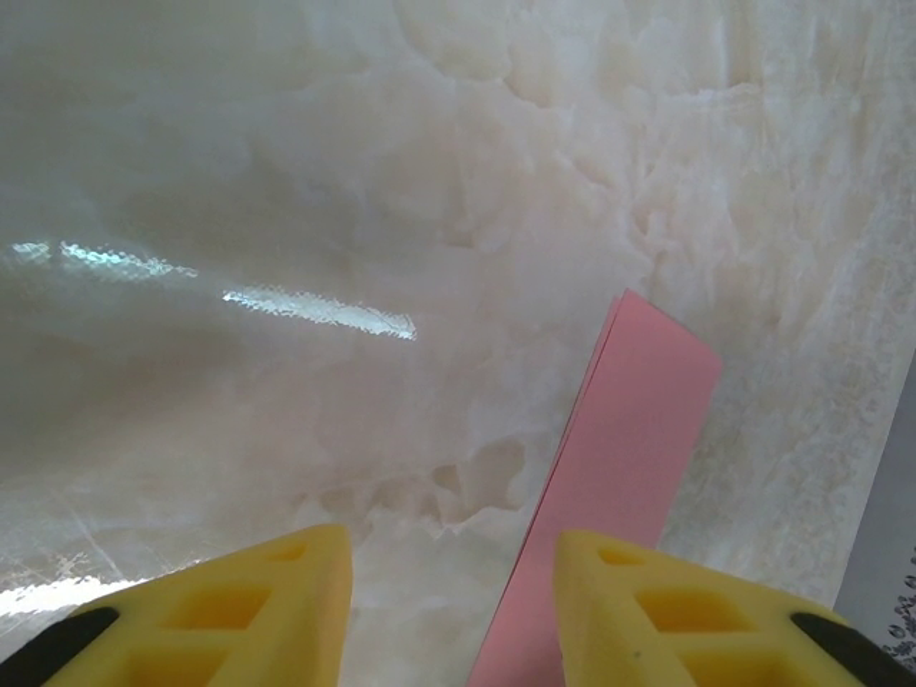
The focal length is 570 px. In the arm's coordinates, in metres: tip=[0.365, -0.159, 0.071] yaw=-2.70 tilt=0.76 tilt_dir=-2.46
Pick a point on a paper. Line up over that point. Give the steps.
Paper: at (630, 415)
Where the gripper would land: (292, 441)
Error right in the image ≈ 0.145 m
Error up in the image ≈ -0.033 m (measured parallel to the ground, though from here the point appears above the landing spot)
Image right, in the arm's axes = (cos(yaw), sin(yaw)) = (cos(-2.70), sin(-2.70)) = (-0.904, -0.427)
Image up, in the arm's axes = (-sin(yaw), cos(yaw)) = (0.427, -0.904)
Move = error right × image right + error up × image up = 0.145 × (-0.904, -0.427) + (-0.033) × (0.427, -0.904) = (-0.145, -0.032) m
New position = tip + move = (0.365, -0.159) + (-0.145, -0.032) = (0.220, -0.191) m
Distance to move = √((-0.145)² + (-0.032)²) = 0.148 m
Lined up before moving (within 0.02 m)? 0.148 ≥ 0.02, so no
